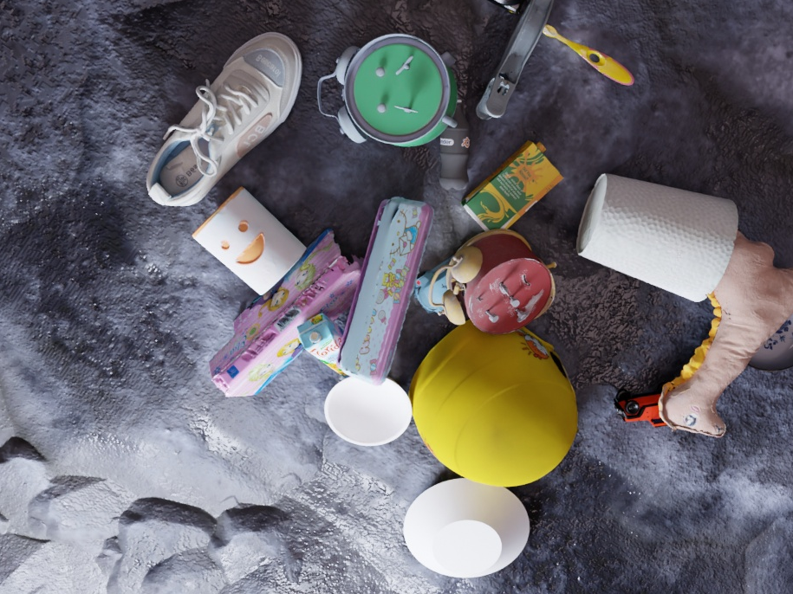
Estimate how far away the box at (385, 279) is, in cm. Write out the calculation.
Opposite edges: (408, 198), (359, 378)
True span ≈ 21.8 cm
Span in pixels = √((408 − 359)² + (378 − 198)²) = 187 px
Focal length ≈ 800 px
Depth = focal length × true span ÷ span in pixels = 800 × 21.8 ÷ 187 = 93.3 cm
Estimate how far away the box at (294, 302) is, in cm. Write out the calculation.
Opposite edges: (221, 391), (356, 259)
True span ≈ 23.3 cm
Span in pixels = √((356 − 221)² + (391 − 259)²) = 189 px
Depth = focal length × true span ÷ span in pixels = 800 × 23.3 ÷ 189 = 98.6 cm
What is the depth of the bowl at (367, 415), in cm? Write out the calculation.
Opposite edges: (323, 410), (412, 410)
True span ≈ 11.5 cm
Span in pixels = 412 − 323 = 89 px
Depth = focal length × true span ÷ span in pixels = 800 × 11.5 ÷ 89 = 103.4 cm
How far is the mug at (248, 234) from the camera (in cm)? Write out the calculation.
Opposite edges: (215, 210), (284, 275)
True span ≈ 11.3 cm
Span in pixels = √((284 − 215)² + (275 − 210)²) = 95 px
Depth = focal length × true span ÷ span in pixels = 800 × 11.3 ÷ 95 = 95.2 cm
